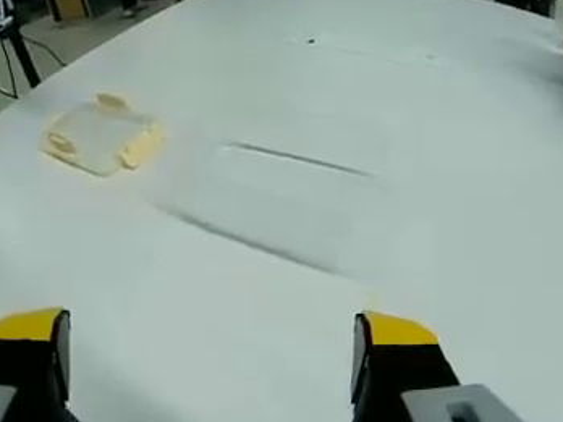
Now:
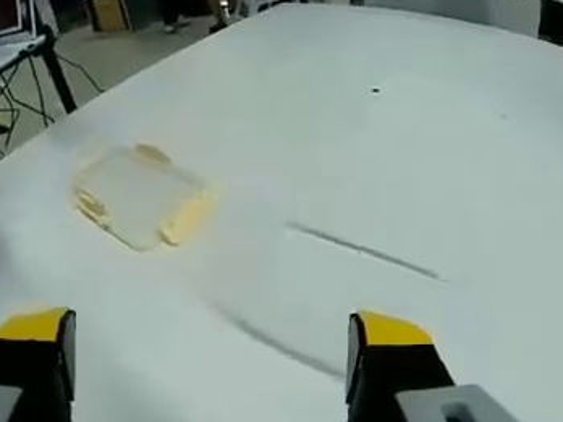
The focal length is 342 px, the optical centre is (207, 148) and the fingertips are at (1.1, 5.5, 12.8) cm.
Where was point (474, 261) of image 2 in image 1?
[409, 165]
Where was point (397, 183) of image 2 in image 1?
[335, 110]
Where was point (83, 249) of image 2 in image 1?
[53, 183]
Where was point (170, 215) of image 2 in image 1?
[129, 146]
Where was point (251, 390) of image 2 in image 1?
[202, 271]
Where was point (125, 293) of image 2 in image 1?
[91, 209]
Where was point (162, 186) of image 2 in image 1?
[122, 128]
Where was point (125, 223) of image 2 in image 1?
[89, 157]
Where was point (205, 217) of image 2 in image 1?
[160, 145]
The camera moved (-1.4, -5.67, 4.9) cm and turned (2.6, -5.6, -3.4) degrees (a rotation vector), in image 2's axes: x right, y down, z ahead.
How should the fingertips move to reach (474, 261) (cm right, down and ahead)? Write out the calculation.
Match in image 1: (409, 165)
Lens distortion: too large to triangulate
Depth by eye ≈ 21.1 cm
Right of the camera ≈ 22.5 cm
Down from the camera ≈ 9.5 cm
Offset = (right, down, depth) - fingertips = (22.5, 9.5, 21.1) - (1.1, 5.5, 12.8) = (21.4, 4.0, 8.3) cm
Between the fingers? no
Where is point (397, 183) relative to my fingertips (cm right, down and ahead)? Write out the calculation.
Match in image 1: (335, 110)
Lens distortion: too large to triangulate
Depth by eye ≈ 31.1 cm
Right of the camera ≈ 19.4 cm
Down from the camera ≈ 3.6 cm
Offset = (right, down, depth) - fingertips = (19.4, 3.6, 31.1) - (1.1, 5.5, 12.8) = (18.3, -1.9, 18.3) cm
Between the fingers? no
